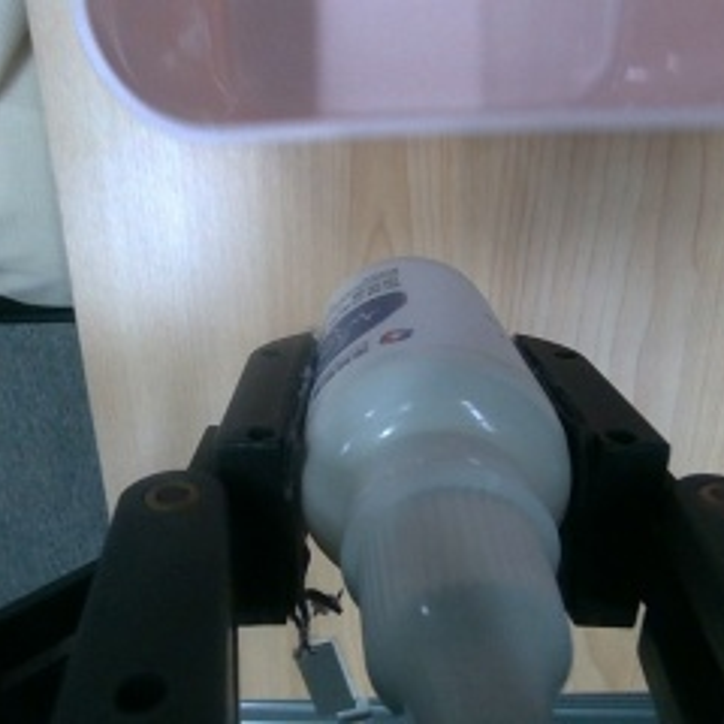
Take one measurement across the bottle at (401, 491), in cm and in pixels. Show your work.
Physical span ~ 3.2 cm
Edge pixels: (303, 491), (568, 491)
Span in pixels = 568 - 303 = 265 px
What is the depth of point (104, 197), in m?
0.255
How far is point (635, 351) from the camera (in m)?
0.278
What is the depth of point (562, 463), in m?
0.080
